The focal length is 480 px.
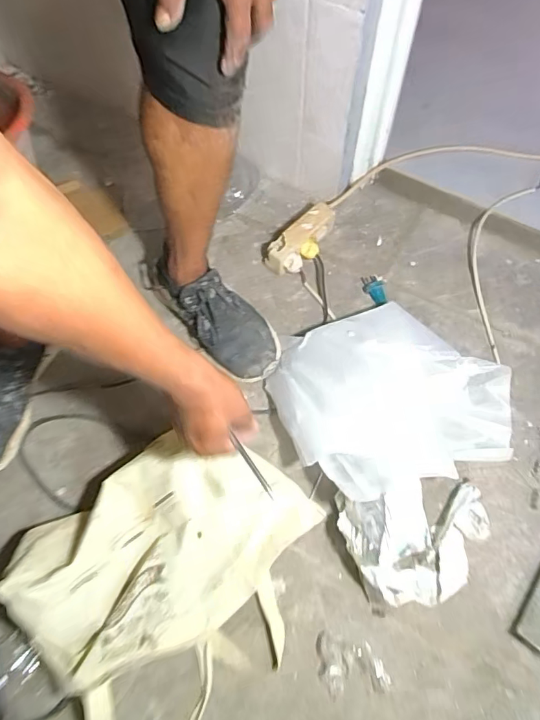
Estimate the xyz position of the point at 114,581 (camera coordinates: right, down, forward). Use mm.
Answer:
(-193, 275, 602)

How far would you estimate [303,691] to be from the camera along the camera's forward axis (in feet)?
1.935

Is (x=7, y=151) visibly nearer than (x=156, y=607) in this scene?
Yes

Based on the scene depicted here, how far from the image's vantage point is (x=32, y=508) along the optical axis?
2.243 feet

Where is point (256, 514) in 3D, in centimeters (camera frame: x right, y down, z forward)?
(-1.9, 21.3, 66.9)

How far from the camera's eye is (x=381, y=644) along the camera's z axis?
0.616 meters

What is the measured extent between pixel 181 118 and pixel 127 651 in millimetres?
634

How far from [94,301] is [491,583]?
0.630 m

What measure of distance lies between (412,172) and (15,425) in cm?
88.6

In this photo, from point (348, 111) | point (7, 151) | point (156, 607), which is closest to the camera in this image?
point (7, 151)

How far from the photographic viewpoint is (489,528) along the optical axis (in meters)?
0.680

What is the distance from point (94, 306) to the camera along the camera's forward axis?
1.088 feet

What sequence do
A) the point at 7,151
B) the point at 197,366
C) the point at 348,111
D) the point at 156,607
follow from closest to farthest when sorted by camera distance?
the point at 7,151 → the point at 197,366 → the point at 156,607 → the point at 348,111

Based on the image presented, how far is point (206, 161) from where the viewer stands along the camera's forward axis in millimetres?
606

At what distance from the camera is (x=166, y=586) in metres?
0.591

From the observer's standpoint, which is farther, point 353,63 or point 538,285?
point 538,285

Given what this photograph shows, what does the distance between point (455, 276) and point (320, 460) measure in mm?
474

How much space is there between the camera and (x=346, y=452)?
2.179 feet

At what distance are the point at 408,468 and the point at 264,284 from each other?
16.81 inches

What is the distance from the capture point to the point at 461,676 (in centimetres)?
59.9

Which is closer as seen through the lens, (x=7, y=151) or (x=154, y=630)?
(x=7, y=151)

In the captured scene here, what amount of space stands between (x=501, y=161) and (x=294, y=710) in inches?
39.88

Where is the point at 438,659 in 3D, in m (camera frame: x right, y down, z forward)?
(0.211, 0.375, 0.608)
